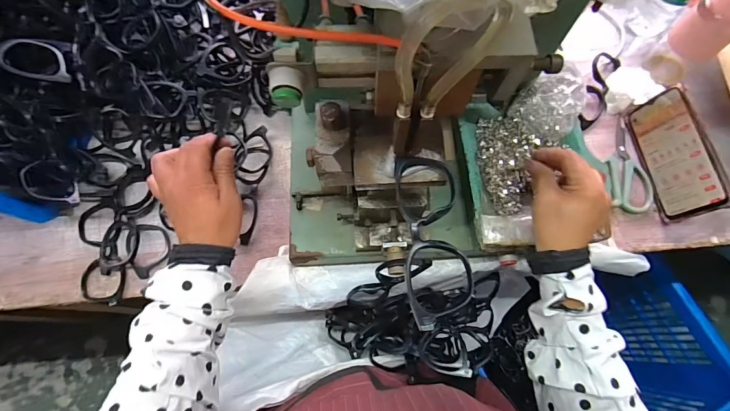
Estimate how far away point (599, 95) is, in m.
0.546
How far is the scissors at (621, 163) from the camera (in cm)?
52.2
